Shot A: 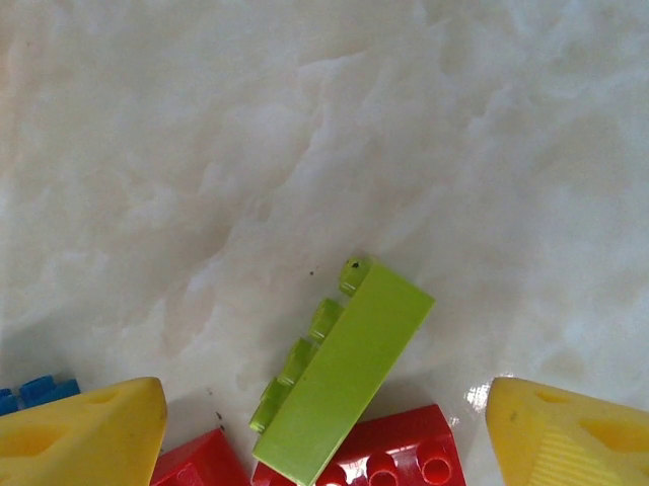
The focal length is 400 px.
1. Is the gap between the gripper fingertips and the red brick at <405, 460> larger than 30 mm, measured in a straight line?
yes
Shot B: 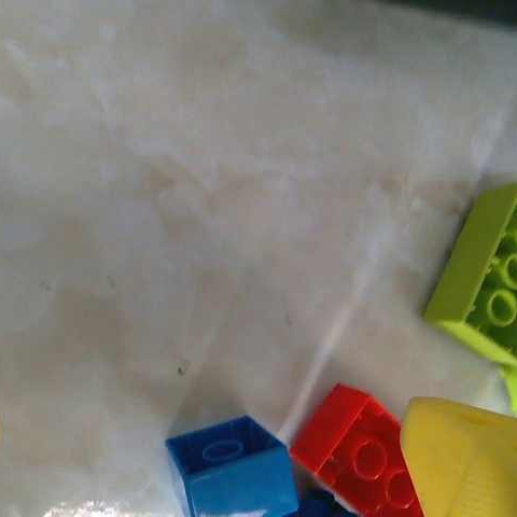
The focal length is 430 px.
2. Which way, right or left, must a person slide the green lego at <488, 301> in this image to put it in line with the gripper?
left
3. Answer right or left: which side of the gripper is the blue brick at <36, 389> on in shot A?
left
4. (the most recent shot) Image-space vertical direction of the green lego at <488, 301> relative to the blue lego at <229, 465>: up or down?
up
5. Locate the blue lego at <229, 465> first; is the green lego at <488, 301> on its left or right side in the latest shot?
right
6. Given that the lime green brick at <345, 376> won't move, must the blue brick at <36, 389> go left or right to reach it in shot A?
right
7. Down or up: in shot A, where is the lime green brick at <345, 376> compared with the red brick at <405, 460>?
up
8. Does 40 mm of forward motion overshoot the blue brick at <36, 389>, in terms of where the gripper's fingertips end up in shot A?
yes
